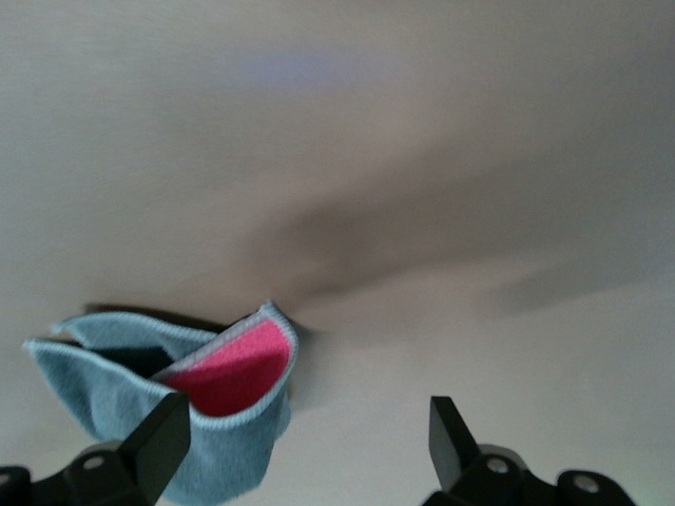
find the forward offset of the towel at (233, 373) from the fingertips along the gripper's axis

0.048 m more.

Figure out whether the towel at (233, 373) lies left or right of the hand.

Left, no doubt.

